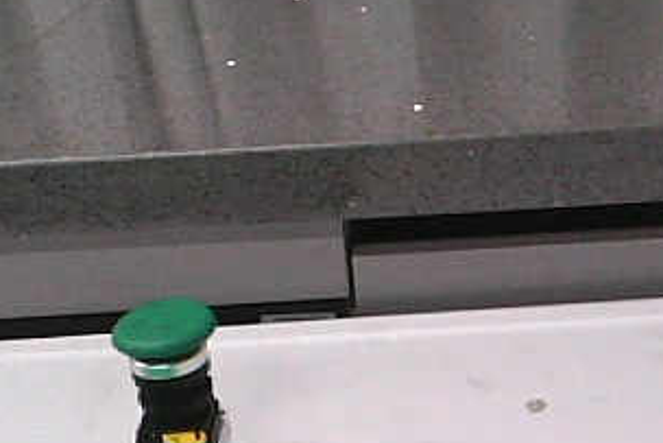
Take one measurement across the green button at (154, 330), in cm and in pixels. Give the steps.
Actual span ≈ 3.8 cm
Opposite edges: (112, 337), (215, 322)
Apparent span = √((215 − 112)² + (337 − 322)²) = 104 px
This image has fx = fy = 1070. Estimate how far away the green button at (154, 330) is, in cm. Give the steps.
Depth = focal length × actual span ÷ apparent span = 1070 × 3.8 ÷ 104 = 39.1 cm
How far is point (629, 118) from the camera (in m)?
0.522
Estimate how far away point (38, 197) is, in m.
0.521
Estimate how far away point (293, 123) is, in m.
0.550
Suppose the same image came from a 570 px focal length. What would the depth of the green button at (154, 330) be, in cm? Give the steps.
Depth = focal length × actual span ÷ apparent span = 570 × 3.8 ÷ 104 = 20.8 cm
